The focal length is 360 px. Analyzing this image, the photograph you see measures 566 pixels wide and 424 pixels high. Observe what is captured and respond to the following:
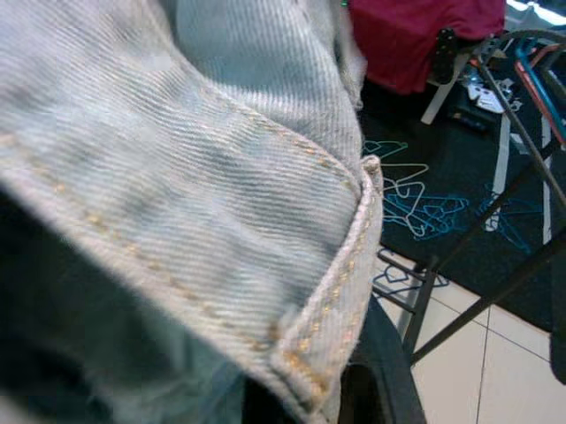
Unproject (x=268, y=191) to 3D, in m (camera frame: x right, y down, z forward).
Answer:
(-0.003, -0.003, 0.070)

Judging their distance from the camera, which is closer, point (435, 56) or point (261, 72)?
point (261, 72)

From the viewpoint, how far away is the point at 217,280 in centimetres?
6.2

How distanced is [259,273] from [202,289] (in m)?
0.01

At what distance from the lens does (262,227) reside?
6.8cm

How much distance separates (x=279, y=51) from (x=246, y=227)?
36 millimetres

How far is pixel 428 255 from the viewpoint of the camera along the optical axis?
3.370ft

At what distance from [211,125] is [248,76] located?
1.3 cm

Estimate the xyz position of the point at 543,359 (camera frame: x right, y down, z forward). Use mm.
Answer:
(696, 404, 958)

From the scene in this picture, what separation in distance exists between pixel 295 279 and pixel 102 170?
0.04 m

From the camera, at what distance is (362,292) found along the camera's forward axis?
0.218ft

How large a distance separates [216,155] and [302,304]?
3.4 cm

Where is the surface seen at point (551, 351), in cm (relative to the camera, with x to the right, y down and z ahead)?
(72.4, 38.7, 96.8)

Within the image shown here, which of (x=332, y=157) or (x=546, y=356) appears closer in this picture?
(x=332, y=157)

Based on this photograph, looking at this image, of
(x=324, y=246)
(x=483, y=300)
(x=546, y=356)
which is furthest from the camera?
(x=546, y=356)

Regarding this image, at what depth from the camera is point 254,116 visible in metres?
0.07

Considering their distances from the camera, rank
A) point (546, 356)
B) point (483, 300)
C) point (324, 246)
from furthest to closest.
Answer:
point (546, 356) > point (483, 300) > point (324, 246)

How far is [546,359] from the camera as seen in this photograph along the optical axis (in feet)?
3.15

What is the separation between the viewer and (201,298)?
0.199ft

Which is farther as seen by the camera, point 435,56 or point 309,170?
point 435,56

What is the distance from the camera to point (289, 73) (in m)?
0.07

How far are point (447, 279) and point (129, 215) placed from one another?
1.09 m

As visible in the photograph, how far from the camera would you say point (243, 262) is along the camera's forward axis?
0.07 metres
